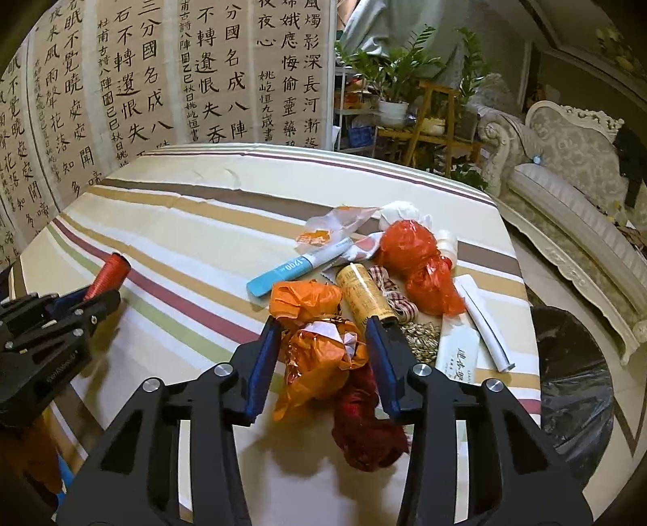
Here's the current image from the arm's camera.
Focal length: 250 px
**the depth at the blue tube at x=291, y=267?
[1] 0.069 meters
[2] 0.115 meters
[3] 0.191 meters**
[3] 0.191 meters

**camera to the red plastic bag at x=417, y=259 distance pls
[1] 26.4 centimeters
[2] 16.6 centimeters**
[2] 16.6 centimeters

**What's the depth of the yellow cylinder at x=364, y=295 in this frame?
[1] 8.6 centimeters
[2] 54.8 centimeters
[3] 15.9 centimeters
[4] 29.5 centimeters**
[3] 15.9 centimeters

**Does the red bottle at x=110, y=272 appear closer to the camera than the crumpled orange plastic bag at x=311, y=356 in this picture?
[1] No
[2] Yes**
[1] No

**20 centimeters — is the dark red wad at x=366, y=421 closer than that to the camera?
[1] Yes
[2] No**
[1] Yes

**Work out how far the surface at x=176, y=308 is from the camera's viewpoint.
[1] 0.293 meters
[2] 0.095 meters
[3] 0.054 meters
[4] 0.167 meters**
[4] 0.167 meters

